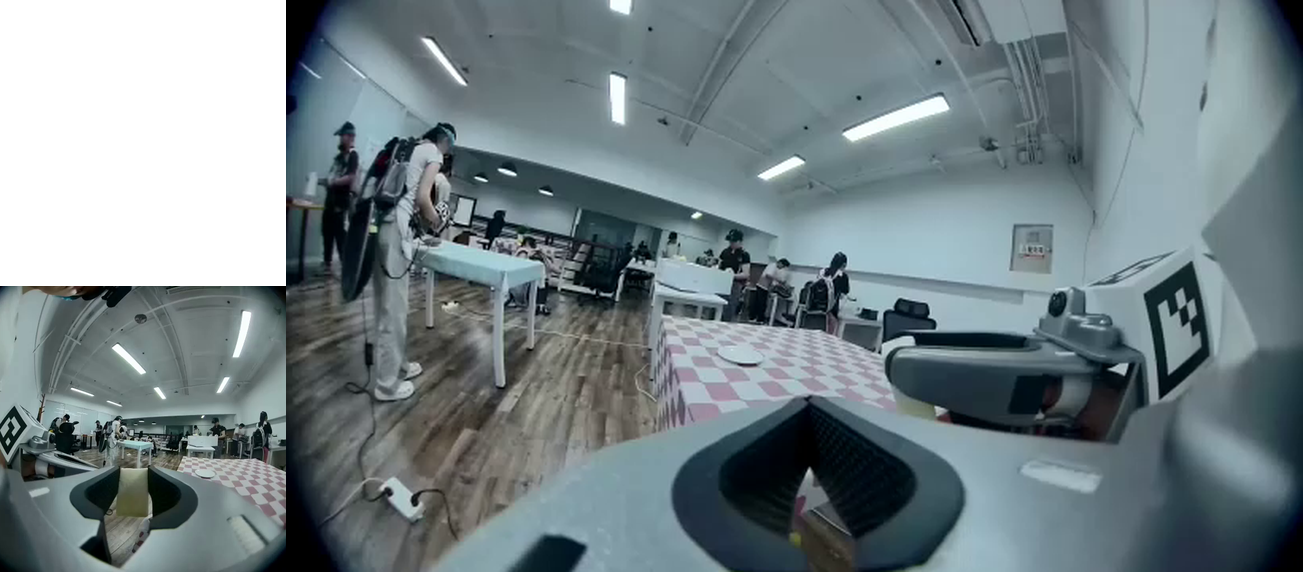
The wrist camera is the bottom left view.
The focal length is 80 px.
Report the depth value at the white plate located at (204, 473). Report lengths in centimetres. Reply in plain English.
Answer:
The white plate located at (204, 473) sits 52.4 cm from the camera.
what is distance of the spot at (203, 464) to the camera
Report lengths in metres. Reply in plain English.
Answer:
Relative to the camera, the spot at (203, 464) sits at a depth of 0.737 m.
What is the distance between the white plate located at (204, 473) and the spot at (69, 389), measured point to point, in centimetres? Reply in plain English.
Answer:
In the real scene, the white plate located at (204, 473) and the spot at (69, 389) are separated by 601.7 cm, point to point.
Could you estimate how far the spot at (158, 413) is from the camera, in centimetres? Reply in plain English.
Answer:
The z-distance from the camera to the spot at (158, 413) is 538.0 cm.
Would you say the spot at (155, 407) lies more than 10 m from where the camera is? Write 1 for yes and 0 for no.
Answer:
0
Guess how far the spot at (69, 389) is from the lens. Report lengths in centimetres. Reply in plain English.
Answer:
The z-distance from the camera to the spot at (69, 389) is 347.7 cm.
